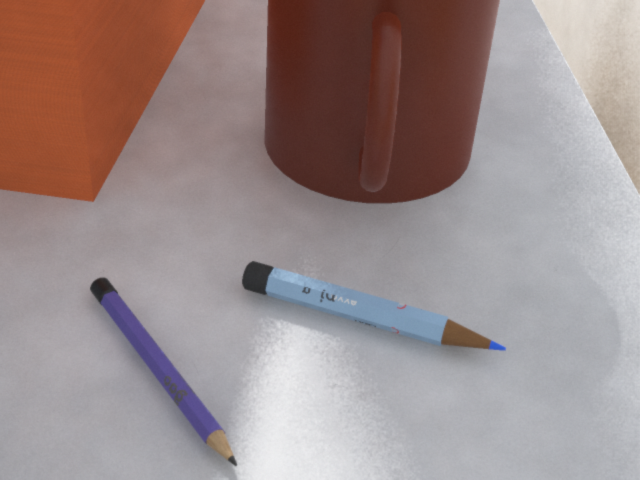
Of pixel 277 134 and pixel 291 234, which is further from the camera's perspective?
pixel 277 134

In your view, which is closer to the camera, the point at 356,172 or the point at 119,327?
the point at 119,327

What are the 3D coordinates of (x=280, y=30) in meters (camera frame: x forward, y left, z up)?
(0.363, 0.015, 0.079)

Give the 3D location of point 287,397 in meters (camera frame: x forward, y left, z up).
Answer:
(0.303, 0.010, -0.049)

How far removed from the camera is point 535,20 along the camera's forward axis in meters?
0.523

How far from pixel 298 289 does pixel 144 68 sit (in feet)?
0.480

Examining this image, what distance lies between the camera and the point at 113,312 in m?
0.321

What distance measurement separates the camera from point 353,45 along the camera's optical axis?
344mm

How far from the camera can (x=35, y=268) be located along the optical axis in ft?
1.129

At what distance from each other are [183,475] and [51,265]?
0.106 metres

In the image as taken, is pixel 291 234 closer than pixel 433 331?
No

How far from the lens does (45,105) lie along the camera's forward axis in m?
0.351

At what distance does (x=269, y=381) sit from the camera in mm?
308

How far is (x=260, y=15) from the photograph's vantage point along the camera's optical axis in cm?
50.9

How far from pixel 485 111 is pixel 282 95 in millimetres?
114

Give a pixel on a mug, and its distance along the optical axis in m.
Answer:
(336, 93), 0.358 m

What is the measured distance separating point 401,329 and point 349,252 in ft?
0.160

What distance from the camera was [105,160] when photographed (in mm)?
384
